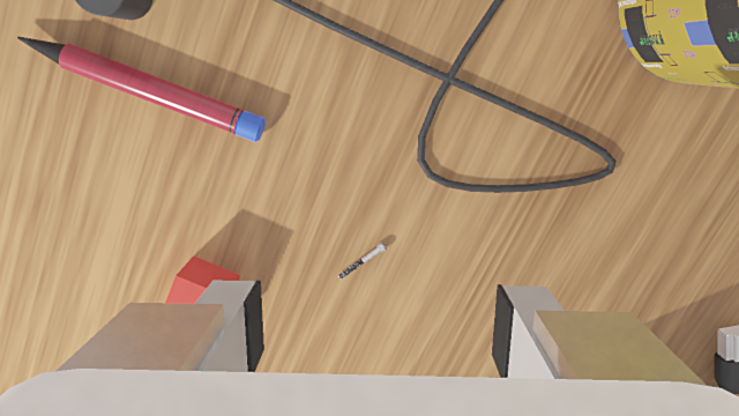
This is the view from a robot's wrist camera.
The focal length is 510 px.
Which is the more faraway one, the marker near (x=151, y=88) or the plug near (x=728, y=359)? Tell me briefly.
=> That would be the plug.
What's the camera depth reading for the bolt near (x=363, y=260)? (Unit: meters) Tell me briefly.
=> Somewhere near 0.248 m.
How far into the scene is the spot at pixel (x=214, y=235), counting from the camera? (Unit: meters) Tell me briefly.
=> 0.248 m.
The spot at pixel (x=282, y=136) closer than 0.5 m to the lens? Yes or no?
=> Yes.
How far into the scene is the spot at pixel (x=665, y=205), counting from the camera? (Unit: meters) Tell me briefly.
=> Roughly 0.244 m.
How far into the scene is the spot at pixel (x=462, y=50), counting from the camera? (Unit: meters) Tell me briefly.
=> It's about 0.220 m away.
Give me the range from the camera to the spot at pixel (x=542, y=9). (Unit: meters) Tell me briefly.
=> It's 0.219 m away.
